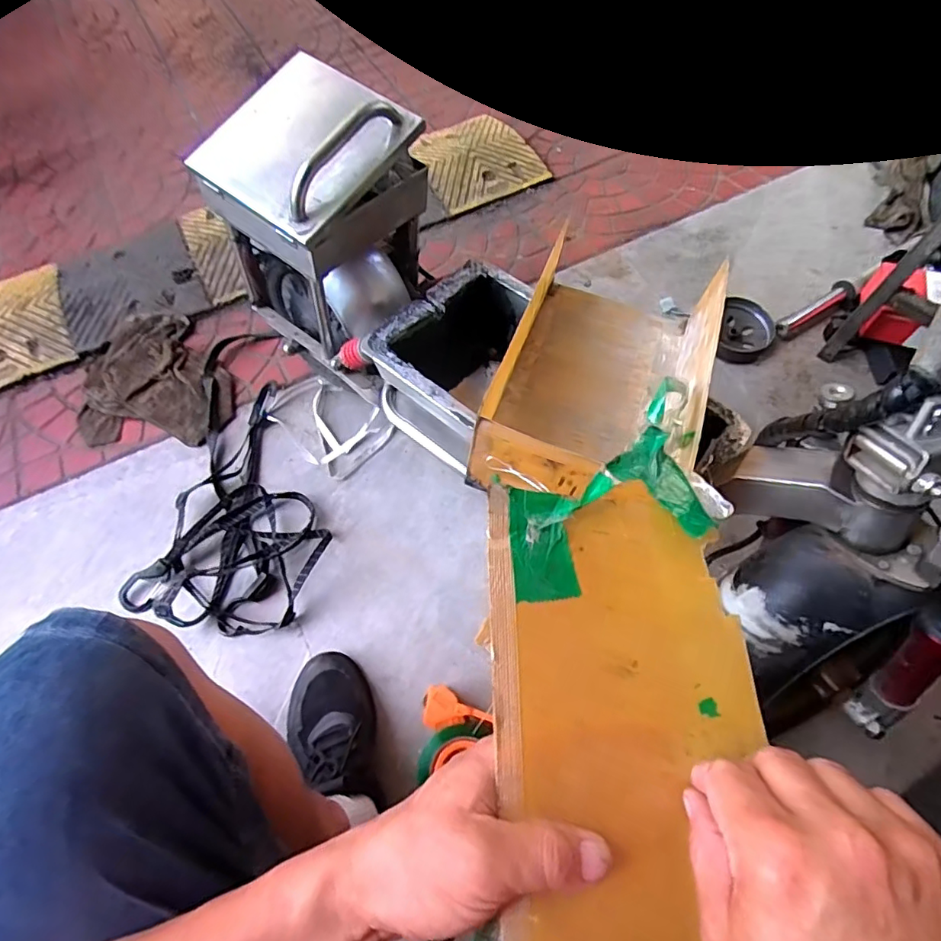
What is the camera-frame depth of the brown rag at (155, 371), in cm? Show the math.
Edge pixels: (84, 380), (233, 380)
True size parallel to the image plane ≈ 25.7 cm
Size in the image = 233 - 84 = 149 px
Focal length ≈ 540 px
Depth = focal length * true size / size in the image = 540 * 25.7 / 149 = 93.1 cm
